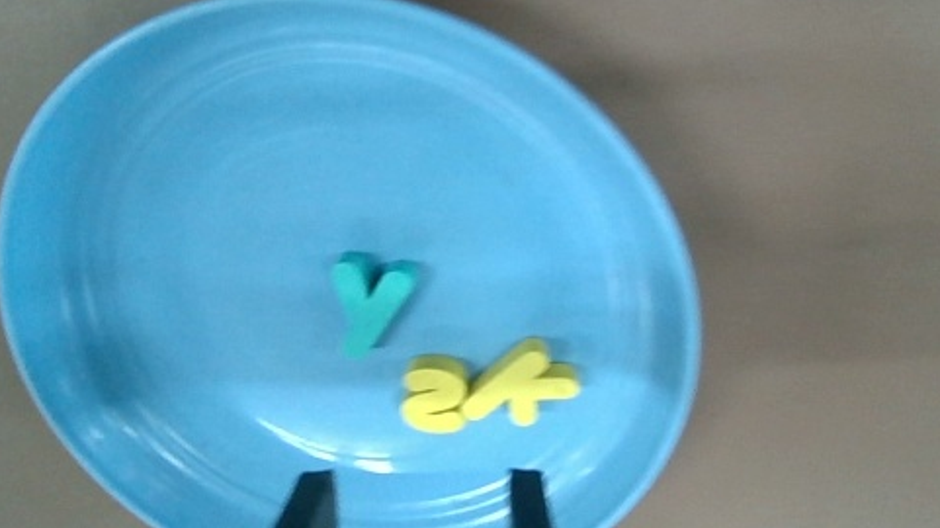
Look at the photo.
I'm curious how wide the blue plate is. Give it in cm. A rough figure will do.

19

Checking: how far is the blue plate from my camera right now, in cm? A rough figure will do.

21

